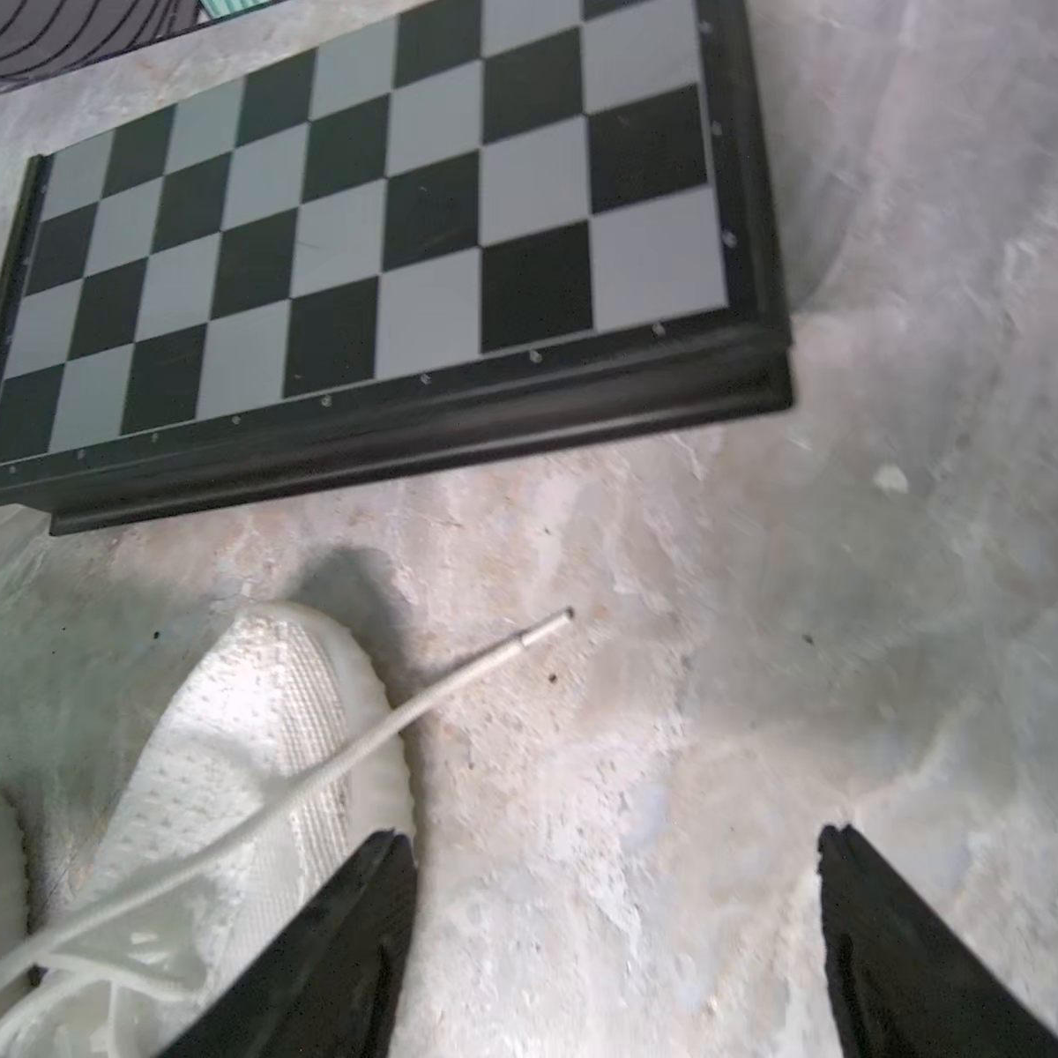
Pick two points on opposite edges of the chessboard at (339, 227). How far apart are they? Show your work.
Real size ≈ 15.7 cm
Opposite edges: (309, 51), (382, 476)
Size in the image = √((382 − 309)² + (476 − 51)²) = 431 px
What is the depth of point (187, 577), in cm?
24.6
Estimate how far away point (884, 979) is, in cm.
7.3
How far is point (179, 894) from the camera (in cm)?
15.9
